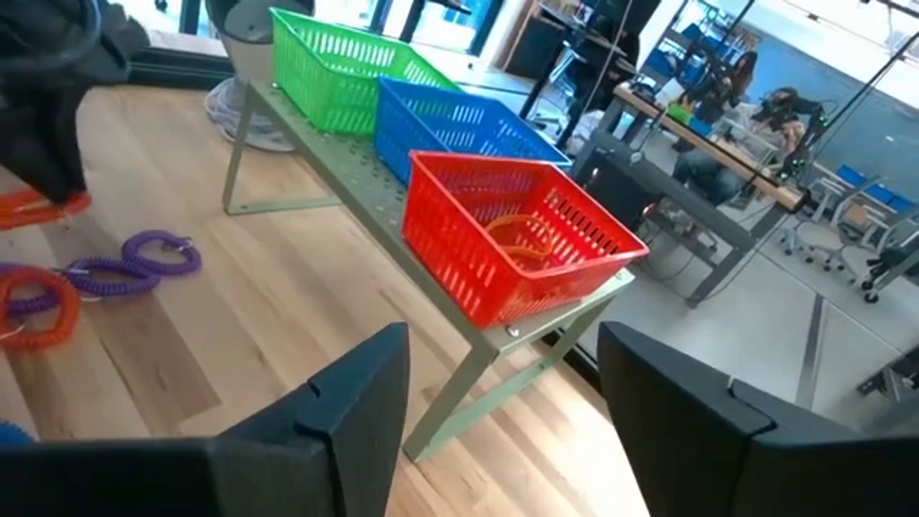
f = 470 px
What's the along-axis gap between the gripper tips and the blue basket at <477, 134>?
37.8 centimeters

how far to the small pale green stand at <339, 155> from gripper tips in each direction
left 11.4 centimeters, then up 0.2 centimeters, then forward 27.3 centimeters

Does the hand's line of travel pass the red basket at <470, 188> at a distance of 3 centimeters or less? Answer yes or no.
yes

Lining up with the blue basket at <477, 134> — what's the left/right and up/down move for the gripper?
left 0.4 centimeters, then up 0.8 centimeters

